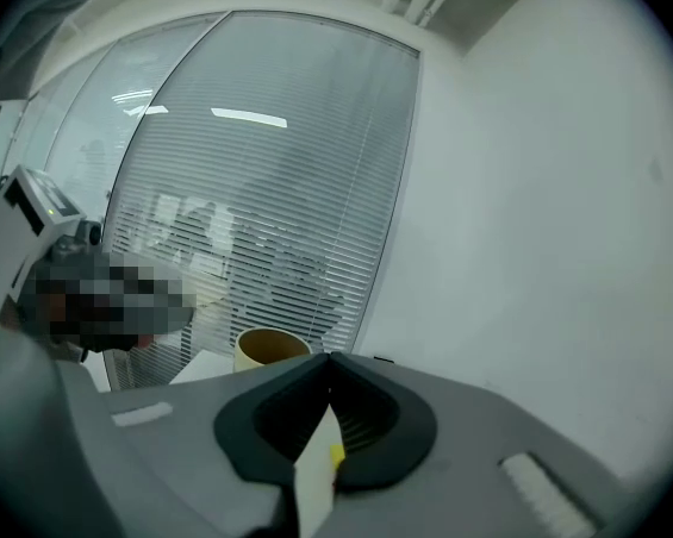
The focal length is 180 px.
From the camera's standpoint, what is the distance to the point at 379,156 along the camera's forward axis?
635mm

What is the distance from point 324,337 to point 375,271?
1.028 ft

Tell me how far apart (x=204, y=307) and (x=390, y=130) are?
3.293ft

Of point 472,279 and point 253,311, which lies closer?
point 472,279

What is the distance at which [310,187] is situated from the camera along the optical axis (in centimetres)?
58.4

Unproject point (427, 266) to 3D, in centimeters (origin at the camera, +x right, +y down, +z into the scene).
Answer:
(29.2, -0.8, 54.5)

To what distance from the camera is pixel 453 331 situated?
428 millimetres

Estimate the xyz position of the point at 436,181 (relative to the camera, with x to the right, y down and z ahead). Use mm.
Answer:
(358, -309, 554)

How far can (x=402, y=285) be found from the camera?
2.009ft

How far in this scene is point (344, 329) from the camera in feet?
2.208

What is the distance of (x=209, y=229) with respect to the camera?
0.499 meters

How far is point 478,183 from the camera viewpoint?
1.362 ft

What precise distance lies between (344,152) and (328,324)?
25.44 inches

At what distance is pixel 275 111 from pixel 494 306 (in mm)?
917

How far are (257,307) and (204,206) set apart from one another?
0.385m

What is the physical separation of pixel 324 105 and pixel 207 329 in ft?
3.096

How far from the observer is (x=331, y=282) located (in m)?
0.640

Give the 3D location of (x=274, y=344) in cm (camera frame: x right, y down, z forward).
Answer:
(-16.6, 20.5, 45.0)

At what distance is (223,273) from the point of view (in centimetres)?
52.7

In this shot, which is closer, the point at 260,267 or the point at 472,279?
the point at 472,279
